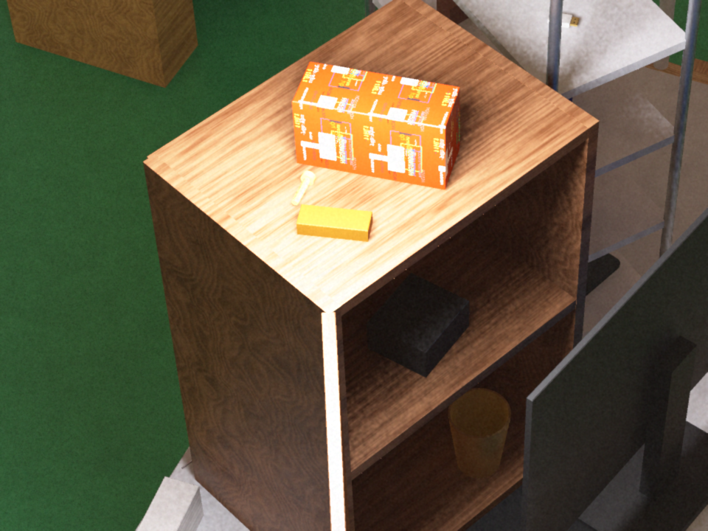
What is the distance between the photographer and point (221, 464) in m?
2.56

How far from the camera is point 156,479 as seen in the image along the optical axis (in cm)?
370.6

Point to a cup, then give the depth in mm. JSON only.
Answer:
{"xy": [479, 431], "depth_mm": 2654}

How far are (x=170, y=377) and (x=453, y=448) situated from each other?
129.0 centimetres

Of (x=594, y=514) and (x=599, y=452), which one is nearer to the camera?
(x=599, y=452)

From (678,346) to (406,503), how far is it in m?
0.43

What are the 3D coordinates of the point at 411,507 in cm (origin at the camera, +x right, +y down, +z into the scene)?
(7.6, 31.6, 261.1)

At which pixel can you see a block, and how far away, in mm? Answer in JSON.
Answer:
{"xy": [334, 223], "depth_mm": 2123}

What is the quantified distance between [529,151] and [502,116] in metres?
0.06

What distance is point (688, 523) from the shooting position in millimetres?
2586

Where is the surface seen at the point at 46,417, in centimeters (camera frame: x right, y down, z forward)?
(-58.9, 29.0, 381.2)

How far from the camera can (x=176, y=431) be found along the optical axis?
3778mm

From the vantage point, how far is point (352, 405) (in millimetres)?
2354

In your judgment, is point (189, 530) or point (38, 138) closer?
point (189, 530)

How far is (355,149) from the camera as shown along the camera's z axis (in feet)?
7.11

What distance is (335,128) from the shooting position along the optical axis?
215.1cm

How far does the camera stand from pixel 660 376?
242.9cm

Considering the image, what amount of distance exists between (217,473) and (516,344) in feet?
1.49

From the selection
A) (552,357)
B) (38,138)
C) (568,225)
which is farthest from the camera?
(38,138)
